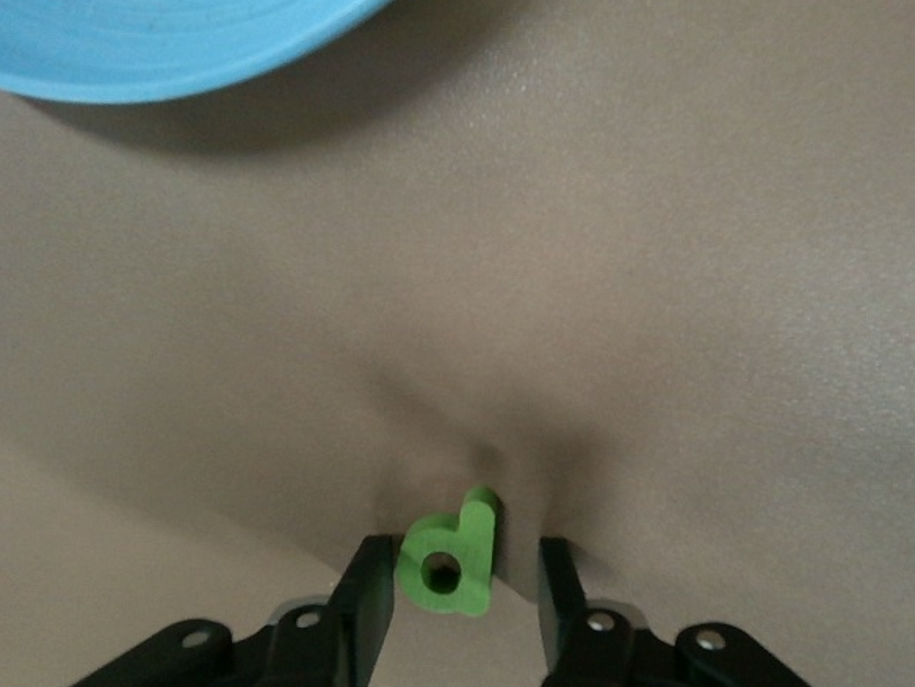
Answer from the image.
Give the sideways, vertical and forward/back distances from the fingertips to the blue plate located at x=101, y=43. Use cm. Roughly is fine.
7cm left, then 13cm up, then 3cm back
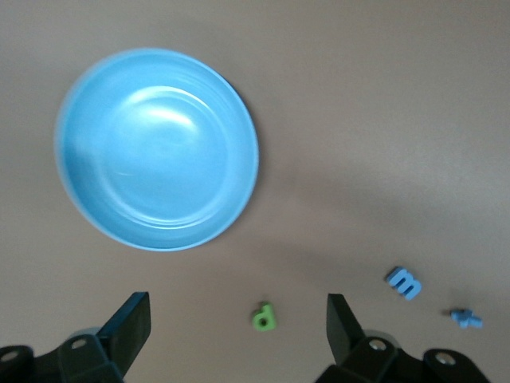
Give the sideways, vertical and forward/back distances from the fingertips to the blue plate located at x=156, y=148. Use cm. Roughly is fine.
10cm left, then 10cm up, then 17cm forward
